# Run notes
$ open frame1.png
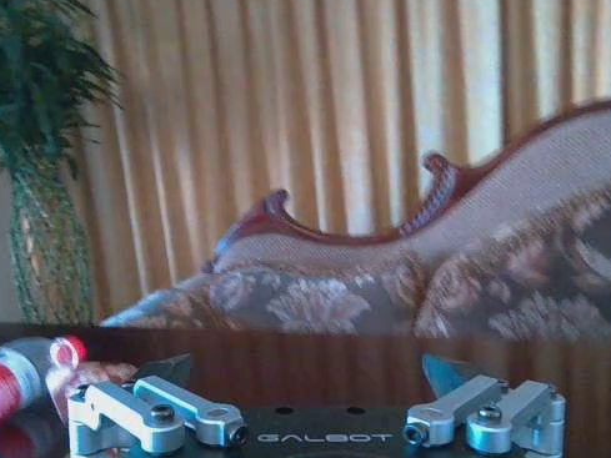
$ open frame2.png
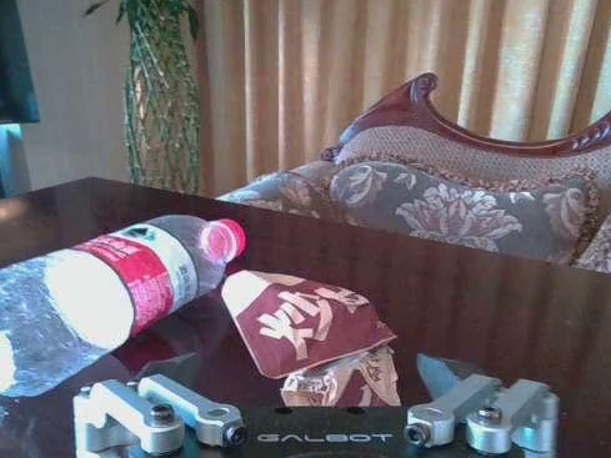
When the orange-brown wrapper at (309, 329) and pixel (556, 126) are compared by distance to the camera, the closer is the orange-brown wrapper at (309, 329).
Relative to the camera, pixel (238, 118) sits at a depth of 256 centimeters.
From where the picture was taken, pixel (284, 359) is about 22 centimeters away.
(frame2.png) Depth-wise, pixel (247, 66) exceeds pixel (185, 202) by 188 centimeters.
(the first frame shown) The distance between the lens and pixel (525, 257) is 133 centimeters.
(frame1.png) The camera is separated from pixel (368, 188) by 223 centimeters.
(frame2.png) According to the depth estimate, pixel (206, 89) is 258 centimeters from the camera.
